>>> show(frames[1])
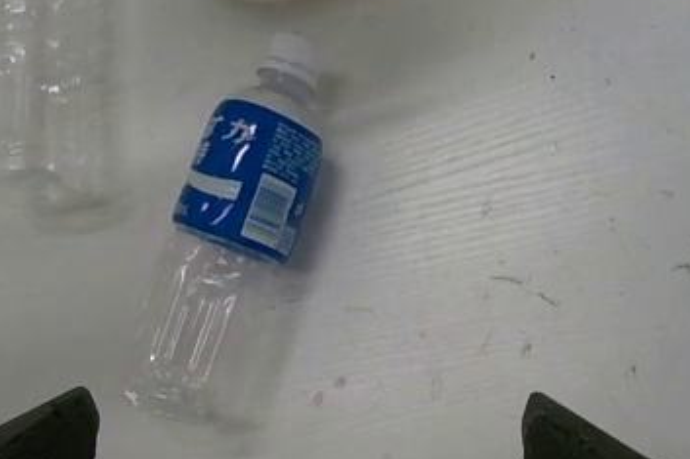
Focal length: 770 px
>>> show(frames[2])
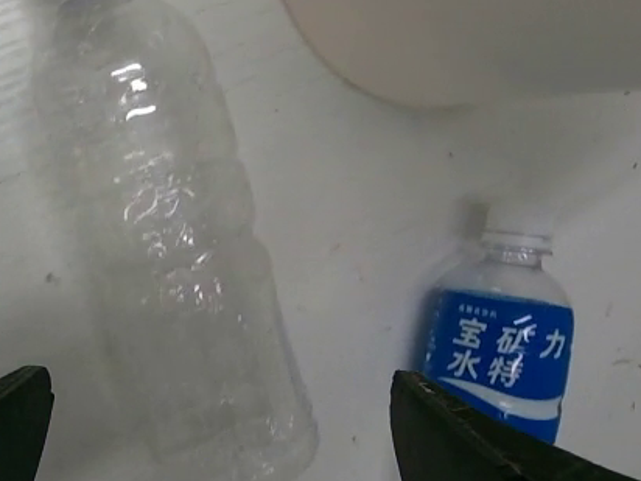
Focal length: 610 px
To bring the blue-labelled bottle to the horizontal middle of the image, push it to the left.
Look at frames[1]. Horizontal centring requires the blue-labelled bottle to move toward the right.
